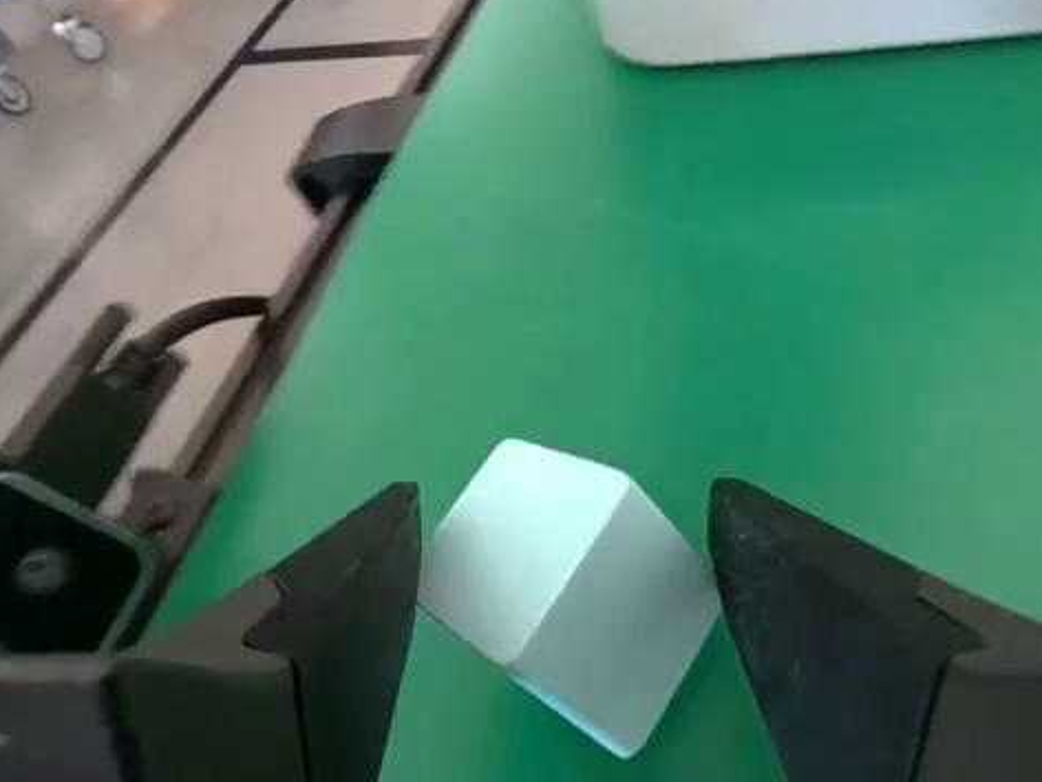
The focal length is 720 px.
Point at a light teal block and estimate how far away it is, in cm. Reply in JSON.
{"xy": [559, 588], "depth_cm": 9.0}
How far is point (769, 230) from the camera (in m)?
0.141
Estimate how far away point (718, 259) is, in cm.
14.1
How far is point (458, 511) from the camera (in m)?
0.105
